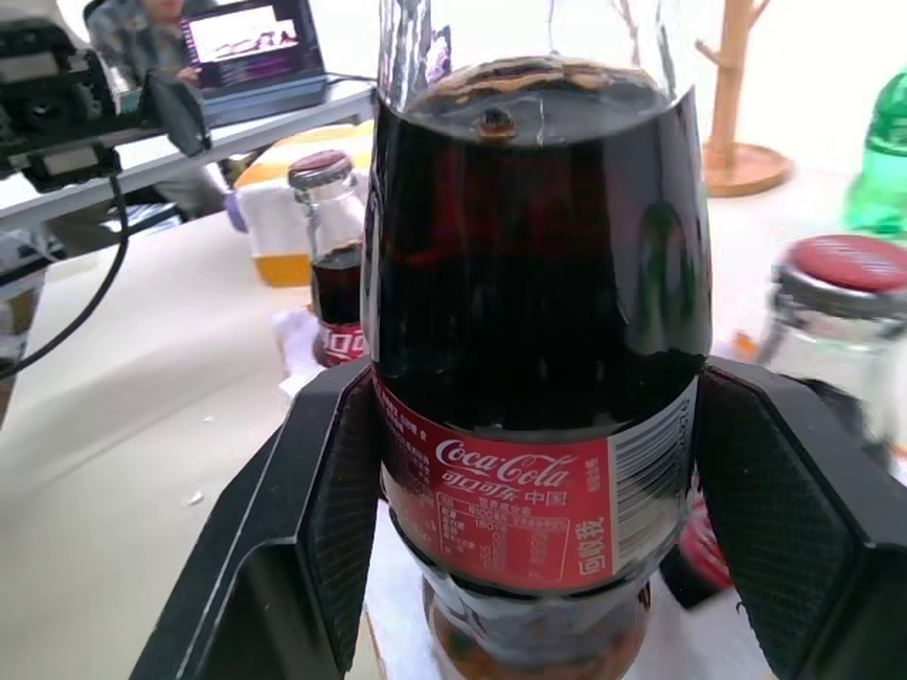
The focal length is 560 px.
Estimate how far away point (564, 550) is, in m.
0.072
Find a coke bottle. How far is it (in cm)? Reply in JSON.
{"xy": [536, 276], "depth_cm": 6.3}
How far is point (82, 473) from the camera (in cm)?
36.9
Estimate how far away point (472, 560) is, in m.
0.076
